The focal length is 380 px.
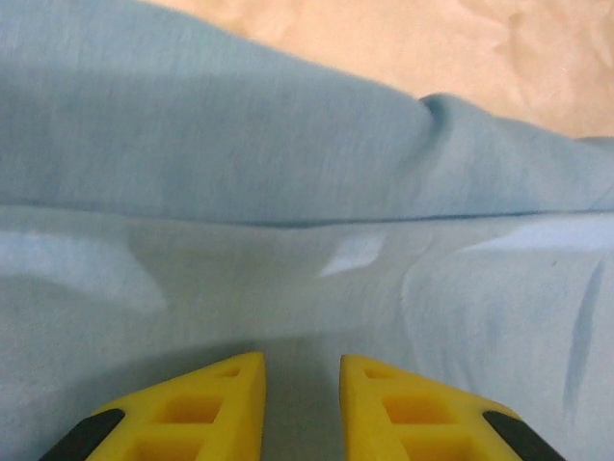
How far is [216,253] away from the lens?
9.8 centimetres

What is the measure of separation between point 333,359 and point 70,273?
0.072 m

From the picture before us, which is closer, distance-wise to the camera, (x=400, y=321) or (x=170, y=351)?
(x=170, y=351)

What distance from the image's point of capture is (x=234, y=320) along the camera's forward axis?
10.0cm

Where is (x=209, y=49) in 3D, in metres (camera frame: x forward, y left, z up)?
(0.096, 0.025, 0.046)

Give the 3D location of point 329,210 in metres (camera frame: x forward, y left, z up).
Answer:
(0.111, -0.006, 0.006)

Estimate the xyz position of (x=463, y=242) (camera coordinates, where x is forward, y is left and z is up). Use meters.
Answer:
(0.128, -0.052, -0.004)

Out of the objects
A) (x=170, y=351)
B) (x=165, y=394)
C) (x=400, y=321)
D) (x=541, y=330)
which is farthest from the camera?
(x=541, y=330)

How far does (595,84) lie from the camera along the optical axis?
0.498 feet

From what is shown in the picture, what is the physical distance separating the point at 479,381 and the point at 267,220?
95 mm

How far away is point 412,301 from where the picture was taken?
12.2cm

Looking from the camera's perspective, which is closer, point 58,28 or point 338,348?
point 58,28

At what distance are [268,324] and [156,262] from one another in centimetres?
3.4

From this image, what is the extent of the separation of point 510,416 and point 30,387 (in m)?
0.099

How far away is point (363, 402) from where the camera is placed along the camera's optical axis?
68 millimetres

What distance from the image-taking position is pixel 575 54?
0.482 ft

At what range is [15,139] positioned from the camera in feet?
0.265

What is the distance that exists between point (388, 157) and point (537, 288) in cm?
8.1

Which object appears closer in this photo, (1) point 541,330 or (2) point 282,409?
(2) point 282,409

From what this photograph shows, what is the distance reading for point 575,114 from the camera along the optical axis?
14.8cm

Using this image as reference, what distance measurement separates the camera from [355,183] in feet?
0.368

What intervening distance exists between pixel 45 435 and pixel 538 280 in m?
0.161

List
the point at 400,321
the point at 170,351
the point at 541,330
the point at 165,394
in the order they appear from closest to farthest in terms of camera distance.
the point at 165,394
the point at 170,351
the point at 400,321
the point at 541,330
